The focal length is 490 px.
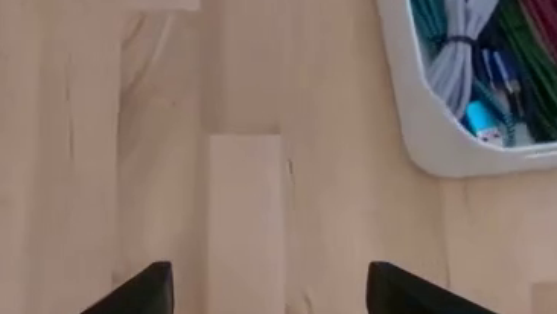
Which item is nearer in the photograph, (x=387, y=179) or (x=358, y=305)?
(x=358, y=305)

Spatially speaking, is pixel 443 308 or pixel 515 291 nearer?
pixel 443 308

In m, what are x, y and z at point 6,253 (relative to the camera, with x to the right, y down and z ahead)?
(-0.143, 0.051, 0.243)

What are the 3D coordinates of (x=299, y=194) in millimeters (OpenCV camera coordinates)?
(11, 21, 276)

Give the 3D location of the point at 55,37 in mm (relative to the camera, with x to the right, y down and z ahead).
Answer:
(-131, -70, 282)

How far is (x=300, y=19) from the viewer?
308mm

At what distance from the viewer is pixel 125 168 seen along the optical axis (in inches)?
10.47

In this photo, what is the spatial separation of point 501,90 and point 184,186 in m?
0.188

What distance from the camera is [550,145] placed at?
23.8 centimetres

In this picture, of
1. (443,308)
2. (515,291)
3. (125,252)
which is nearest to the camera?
(443,308)

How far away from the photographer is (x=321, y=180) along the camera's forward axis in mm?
281

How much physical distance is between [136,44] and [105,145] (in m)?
0.063

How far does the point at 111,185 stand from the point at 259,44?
0.392 feet

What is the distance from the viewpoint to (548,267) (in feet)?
0.938

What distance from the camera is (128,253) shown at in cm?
25.3

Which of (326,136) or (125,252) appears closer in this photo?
(125,252)

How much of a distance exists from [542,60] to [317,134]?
0.440ft

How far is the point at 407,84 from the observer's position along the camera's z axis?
27.9 cm

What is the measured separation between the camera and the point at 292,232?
270mm

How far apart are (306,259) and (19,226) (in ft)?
0.510

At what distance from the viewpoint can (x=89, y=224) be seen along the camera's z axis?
0.254m

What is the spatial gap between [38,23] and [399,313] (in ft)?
0.898

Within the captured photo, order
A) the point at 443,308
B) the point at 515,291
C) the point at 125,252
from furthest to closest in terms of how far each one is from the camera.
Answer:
the point at 515,291
the point at 125,252
the point at 443,308
